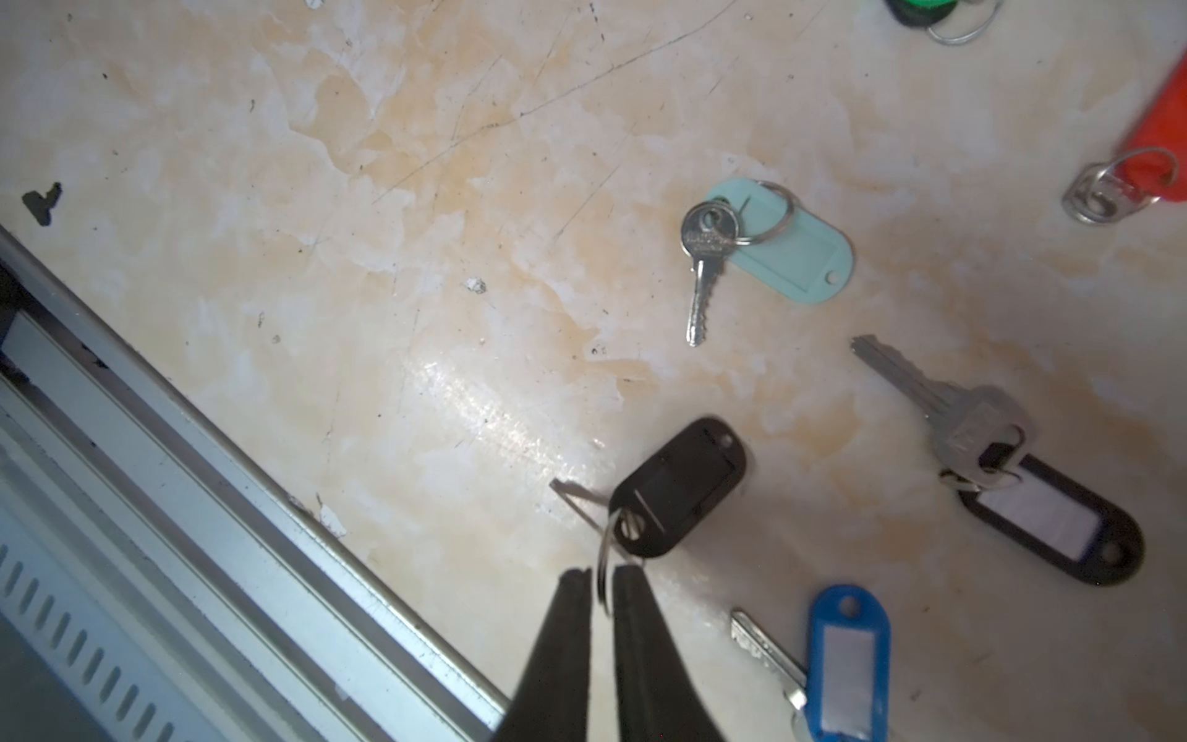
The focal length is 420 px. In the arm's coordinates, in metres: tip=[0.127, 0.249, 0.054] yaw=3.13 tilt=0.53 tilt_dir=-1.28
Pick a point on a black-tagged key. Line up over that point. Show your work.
Black-tagged key: pixel (669, 493)
Going straight down, the gripper lands at: (618, 544)
Error right in the picture ≈ 0.016 m
Error up in the picture ≈ 0.015 m
Picture right, in the arm's axes = (cos(yaw), sin(yaw)) = (cos(3.13), sin(3.13)) = (-1.000, 0.012)
Picture up, in the arm's axes = (-sin(yaw), cos(yaw)) = (-0.012, -1.000)
Move = error right × picture right + error up × picture up = 0.016 × (-1.000, 0.012) + 0.015 × (-0.012, -1.000) = (-0.016, -0.015) m
New position = tip + move = (0.127, 0.249) + (-0.016, -0.015) = (0.111, 0.234) m
Distance to move = √((-0.016)² + (-0.015)²) = 0.022 m
Lined up to begin with (within 0.02 m)? 0.022 ≥ 0.02, so no
